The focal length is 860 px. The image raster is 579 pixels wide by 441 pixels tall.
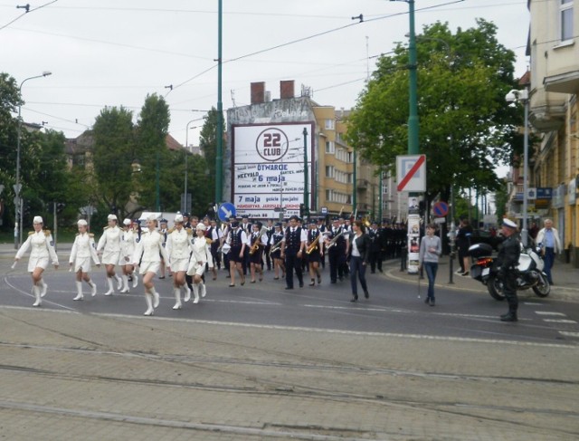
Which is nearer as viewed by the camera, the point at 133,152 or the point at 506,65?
the point at 506,65

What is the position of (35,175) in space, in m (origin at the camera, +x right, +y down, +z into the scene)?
(-19.16, -3.41, 65.25)

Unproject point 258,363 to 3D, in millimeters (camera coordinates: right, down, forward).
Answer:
(-375, 1718, 10391)

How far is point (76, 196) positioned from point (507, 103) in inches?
1680

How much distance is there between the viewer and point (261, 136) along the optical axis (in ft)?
169

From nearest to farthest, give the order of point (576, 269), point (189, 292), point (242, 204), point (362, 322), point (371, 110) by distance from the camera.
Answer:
1. point (362, 322)
2. point (189, 292)
3. point (576, 269)
4. point (371, 110)
5. point (242, 204)

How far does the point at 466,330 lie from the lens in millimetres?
13797

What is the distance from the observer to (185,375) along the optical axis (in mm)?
9633

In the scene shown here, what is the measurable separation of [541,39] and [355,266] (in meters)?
16.7

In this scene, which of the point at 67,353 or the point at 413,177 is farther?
the point at 413,177

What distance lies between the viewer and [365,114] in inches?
1745

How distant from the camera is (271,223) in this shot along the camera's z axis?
29328 mm

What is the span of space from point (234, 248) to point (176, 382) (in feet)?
42.8

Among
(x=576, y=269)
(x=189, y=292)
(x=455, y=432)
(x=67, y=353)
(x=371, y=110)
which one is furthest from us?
(x=371, y=110)

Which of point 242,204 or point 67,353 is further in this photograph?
point 242,204

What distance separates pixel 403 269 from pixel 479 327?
15.5 m

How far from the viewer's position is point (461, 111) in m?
41.1

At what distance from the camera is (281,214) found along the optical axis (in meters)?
49.1

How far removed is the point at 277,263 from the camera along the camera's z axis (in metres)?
25.9

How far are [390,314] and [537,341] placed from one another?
3.80 m

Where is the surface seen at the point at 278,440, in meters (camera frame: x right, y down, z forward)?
(-0.09, 1.71, 6.73)

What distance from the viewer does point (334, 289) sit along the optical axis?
22.1 m

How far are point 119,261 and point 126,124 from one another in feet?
201
